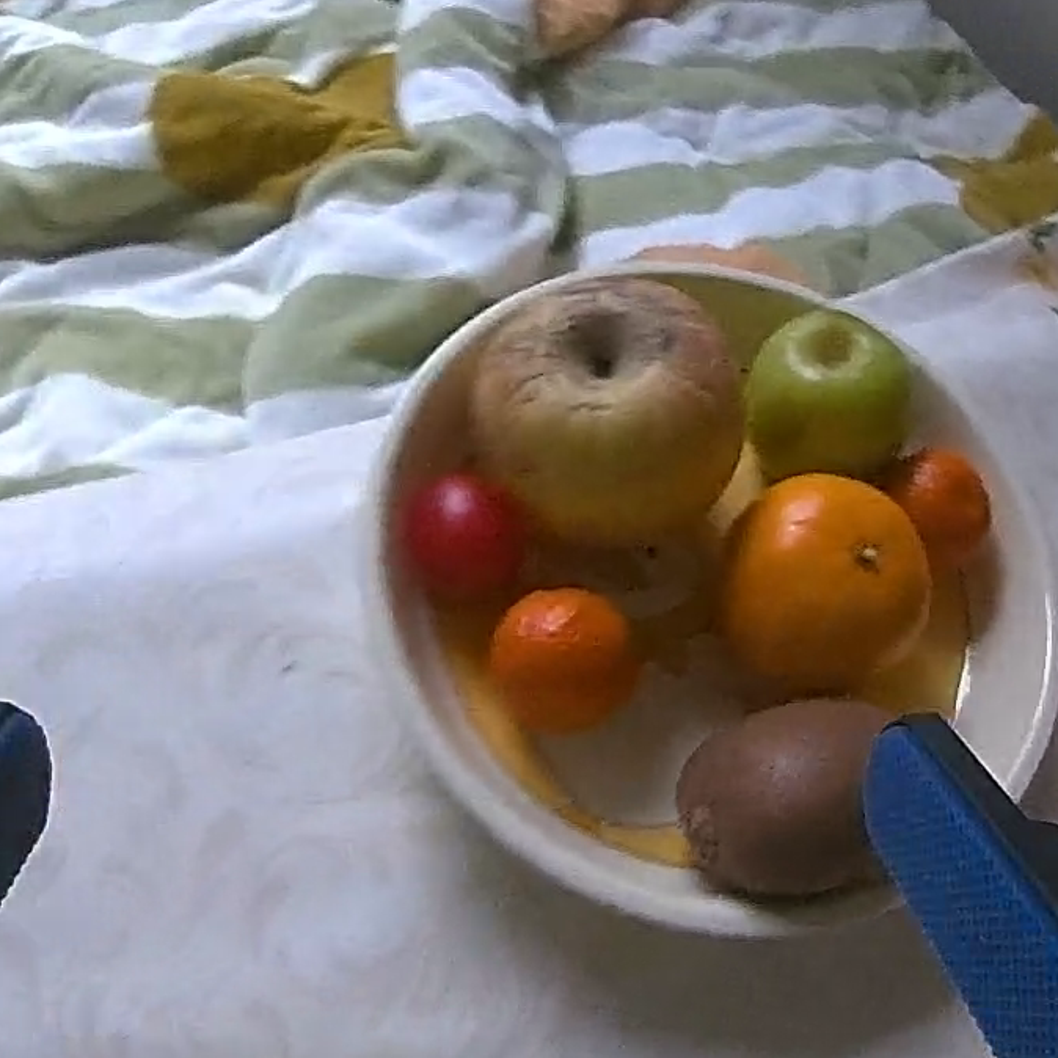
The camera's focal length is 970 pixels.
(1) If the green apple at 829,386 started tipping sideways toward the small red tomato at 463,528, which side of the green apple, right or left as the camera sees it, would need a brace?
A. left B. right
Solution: A
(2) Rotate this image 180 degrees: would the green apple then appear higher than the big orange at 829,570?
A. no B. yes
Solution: A
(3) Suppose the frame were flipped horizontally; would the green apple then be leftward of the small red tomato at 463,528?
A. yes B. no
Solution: A
